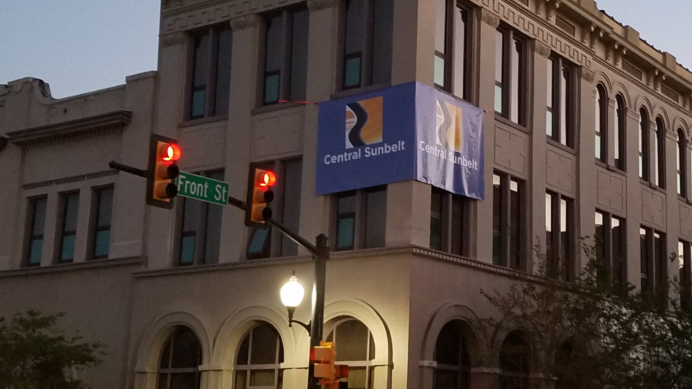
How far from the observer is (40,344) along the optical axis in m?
32.9

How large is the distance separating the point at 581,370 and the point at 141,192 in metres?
14.6

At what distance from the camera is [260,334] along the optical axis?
32525mm

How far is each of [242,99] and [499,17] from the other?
7988 millimetres

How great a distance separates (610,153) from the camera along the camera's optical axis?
1549 inches

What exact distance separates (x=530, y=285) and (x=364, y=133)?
6212mm

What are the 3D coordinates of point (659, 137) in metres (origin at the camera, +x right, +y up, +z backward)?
(12.10, 2.22, -43.33)

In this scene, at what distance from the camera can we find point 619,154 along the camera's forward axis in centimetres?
3990

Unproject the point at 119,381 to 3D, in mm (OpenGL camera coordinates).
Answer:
(-6668, -5539, -35350)

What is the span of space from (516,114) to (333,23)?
6501 mm

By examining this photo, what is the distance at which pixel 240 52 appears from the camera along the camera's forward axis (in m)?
34.7

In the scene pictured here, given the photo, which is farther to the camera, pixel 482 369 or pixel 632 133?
pixel 632 133

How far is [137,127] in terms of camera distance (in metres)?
37.0

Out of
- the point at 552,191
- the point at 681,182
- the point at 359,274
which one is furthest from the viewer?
the point at 681,182

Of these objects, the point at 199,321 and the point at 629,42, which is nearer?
the point at 199,321

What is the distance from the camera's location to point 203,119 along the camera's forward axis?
35487 mm

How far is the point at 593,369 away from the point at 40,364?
15433mm

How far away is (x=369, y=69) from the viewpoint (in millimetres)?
31847

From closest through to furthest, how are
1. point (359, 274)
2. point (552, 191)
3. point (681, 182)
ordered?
point (359, 274), point (552, 191), point (681, 182)

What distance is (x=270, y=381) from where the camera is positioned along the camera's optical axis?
105ft

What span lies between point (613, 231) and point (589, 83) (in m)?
5.21

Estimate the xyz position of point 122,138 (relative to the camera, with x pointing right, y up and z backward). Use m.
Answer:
(-7.05, 1.82, -37.65)

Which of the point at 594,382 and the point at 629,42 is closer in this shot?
the point at 594,382
